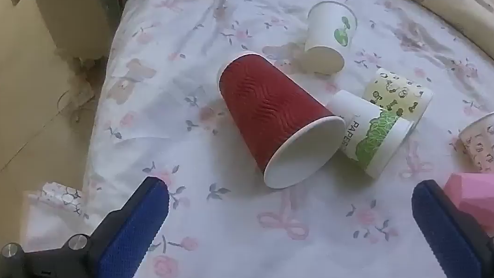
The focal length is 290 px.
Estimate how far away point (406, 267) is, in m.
0.224
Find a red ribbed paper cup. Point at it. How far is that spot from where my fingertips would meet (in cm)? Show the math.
Where the fingertips would meet: at (288, 173), depth ≈ 13.1 cm
Red ribbed paper cup: at (291, 134), depth ≈ 21.1 cm
Ahead = object depth − fingertip depth = 21.1 − 13.1 = 8.0 cm
Right of the fingertips ≈ 0.2 cm
Down from the fingertips ≈ -0.8 cm
Total distance = √(ahead² + right² + down²) = √(8.0² + 0.2² + (-0.8)²) = 8.0 cm
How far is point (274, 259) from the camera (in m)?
0.215
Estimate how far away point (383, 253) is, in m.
0.233
